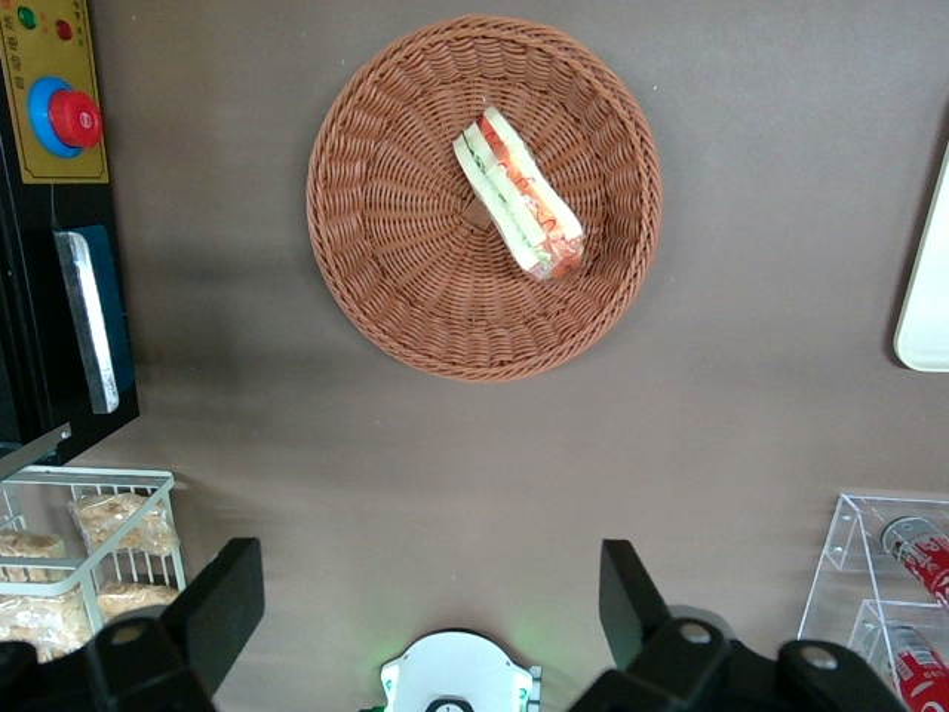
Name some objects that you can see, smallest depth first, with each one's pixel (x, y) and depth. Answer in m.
1. wrapped sandwich: [543, 235]; 0.408 m
2. packaged bread: [57, 626]; 0.513 m
3. round brown wicker basket: [401, 241]; 0.532 m
4. packaged bread: [98, 516]; 0.618 m
5. clear acrylic rack: [859, 592]; 0.646 m
6. white wire basket: [36, 497]; 0.653 m
7. packaged bread: [116, 598]; 0.657 m

